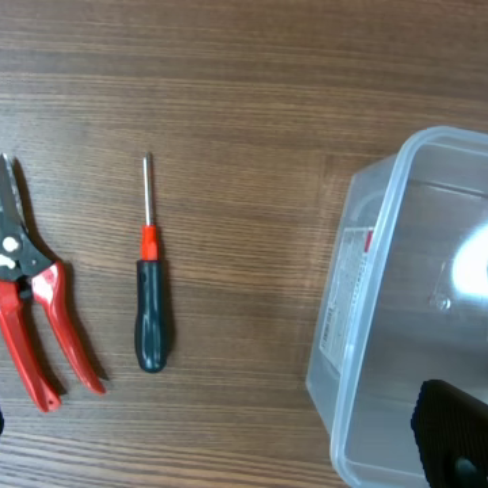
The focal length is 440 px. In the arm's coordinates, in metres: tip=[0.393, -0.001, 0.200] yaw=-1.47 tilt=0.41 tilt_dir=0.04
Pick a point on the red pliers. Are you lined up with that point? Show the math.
Red pliers: pixel (27, 278)
Spot straight below the gripper: (201, 278)
Gap right in the picture ≈ -0.117 m
Gap up in the picture ≈ 0.001 m
Picture right, in the arm's axes = (cos(yaw), sin(yaw)) = (cos(-1.47), sin(-1.47)) = (0.101, -0.995)
Picture up, in the arm's axes = (-sin(yaw), cos(yaw)) = (0.995, 0.101)
Move = gap right × picture right + gap up × picture up = -0.117 × (0.101, -0.995) + 0.001 × (0.995, 0.101) = (-0.011, 0.117) m
Target = tip + move = (0.393, -0.001) + (-0.011, 0.117) = (0.382, 0.116) m
Distance to move = √((-0.011)² + 0.117²) = 0.118 m
Lined up (within 0.02 m)? 0.118 ≥ 0.02, so no
